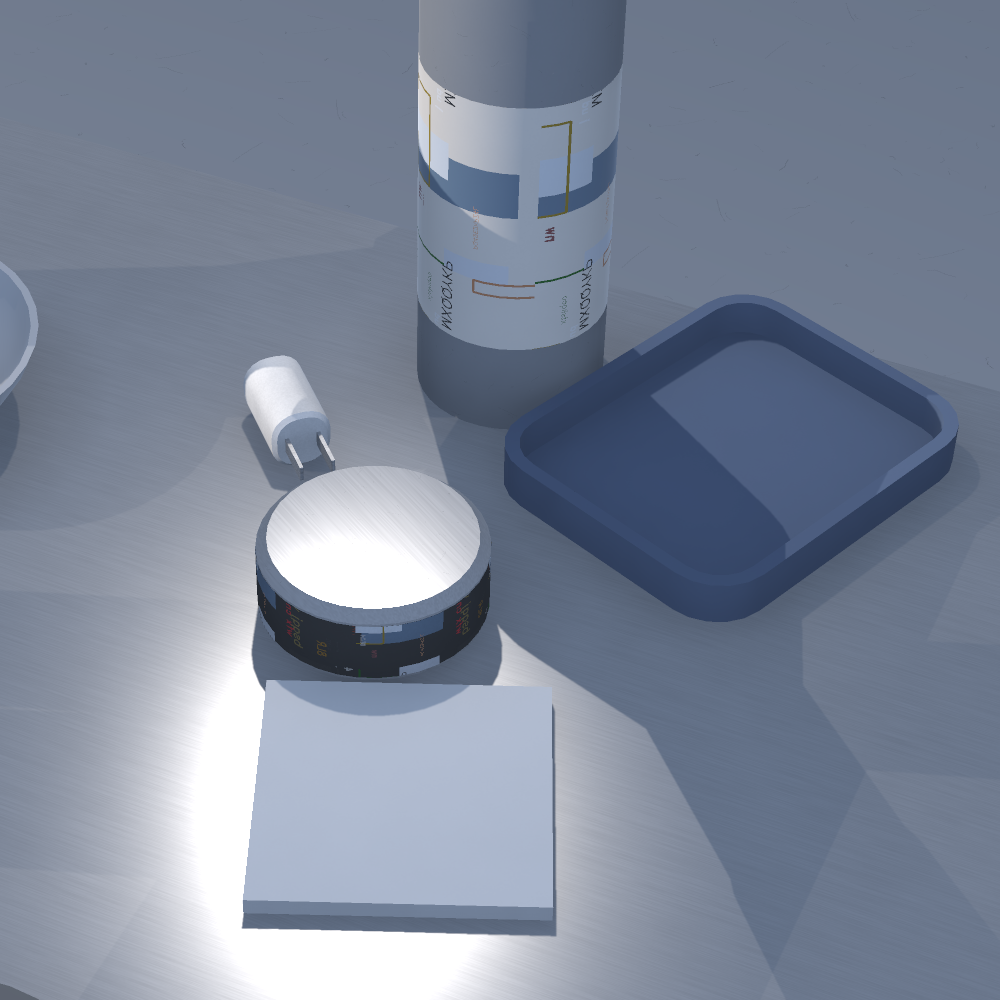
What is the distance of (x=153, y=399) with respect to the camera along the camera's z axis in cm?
105.4

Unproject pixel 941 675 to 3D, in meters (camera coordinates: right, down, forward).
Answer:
(0.159, 0.063, 0.946)

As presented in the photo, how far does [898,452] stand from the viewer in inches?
40.76

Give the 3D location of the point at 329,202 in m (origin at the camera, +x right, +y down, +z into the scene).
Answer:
(-0.157, -0.274, 2.418)

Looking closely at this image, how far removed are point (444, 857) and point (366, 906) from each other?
0.105 ft

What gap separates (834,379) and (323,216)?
0.241 metres

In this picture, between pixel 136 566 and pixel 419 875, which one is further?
pixel 136 566

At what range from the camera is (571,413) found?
103.7cm

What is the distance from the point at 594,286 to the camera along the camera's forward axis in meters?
1.019

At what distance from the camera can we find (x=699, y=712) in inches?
36.57

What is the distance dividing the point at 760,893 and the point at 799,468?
0.709 ft

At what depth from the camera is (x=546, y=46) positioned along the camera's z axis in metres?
0.930

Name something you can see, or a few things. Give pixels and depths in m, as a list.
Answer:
- tile (403, 801): 0.885 m
- can (373, 572): 0.928 m

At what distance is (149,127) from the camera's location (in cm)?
250.5

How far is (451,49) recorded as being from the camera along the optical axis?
942 millimetres

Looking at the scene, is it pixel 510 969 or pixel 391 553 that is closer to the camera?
pixel 510 969

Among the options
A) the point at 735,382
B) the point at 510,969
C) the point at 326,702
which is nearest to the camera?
the point at 510,969

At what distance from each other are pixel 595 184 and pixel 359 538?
163mm
